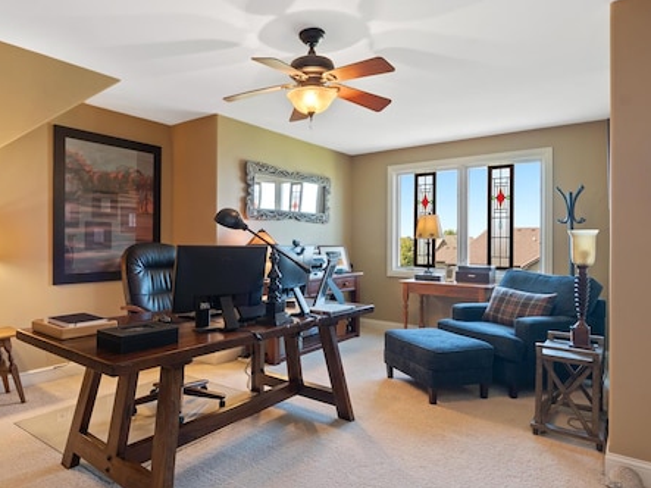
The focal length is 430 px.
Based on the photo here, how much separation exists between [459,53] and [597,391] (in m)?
2.32

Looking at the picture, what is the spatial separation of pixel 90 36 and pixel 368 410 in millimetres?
3134

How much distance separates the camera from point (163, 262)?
10.6ft

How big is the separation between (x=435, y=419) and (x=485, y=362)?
717 millimetres

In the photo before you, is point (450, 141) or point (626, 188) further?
point (450, 141)

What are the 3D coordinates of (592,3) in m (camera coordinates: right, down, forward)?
(1.41, -1.28, 2.44)

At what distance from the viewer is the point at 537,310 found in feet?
12.8

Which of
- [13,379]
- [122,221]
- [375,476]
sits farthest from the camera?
[122,221]

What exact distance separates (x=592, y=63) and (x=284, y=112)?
250cm

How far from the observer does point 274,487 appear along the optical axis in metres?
2.15

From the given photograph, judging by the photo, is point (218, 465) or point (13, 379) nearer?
point (218, 465)

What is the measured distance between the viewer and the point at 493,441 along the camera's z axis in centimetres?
278

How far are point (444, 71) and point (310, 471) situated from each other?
2862 millimetres

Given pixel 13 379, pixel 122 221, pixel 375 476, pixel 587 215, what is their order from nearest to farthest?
pixel 375 476
pixel 13 379
pixel 122 221
pixel 587 215

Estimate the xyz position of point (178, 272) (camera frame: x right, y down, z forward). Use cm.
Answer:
(-73, 14, 204)

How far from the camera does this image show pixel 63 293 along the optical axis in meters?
3.64

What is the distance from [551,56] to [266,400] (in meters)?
3.02

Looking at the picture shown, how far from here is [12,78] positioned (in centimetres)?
258

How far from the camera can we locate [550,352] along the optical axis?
2.91 metres

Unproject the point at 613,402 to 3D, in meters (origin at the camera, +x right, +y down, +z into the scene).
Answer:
(1.51, 0.84, 2.45)

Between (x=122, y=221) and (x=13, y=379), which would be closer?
(x=13, y=379)

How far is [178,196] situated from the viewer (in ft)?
15.0

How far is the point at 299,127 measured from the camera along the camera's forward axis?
4.87m
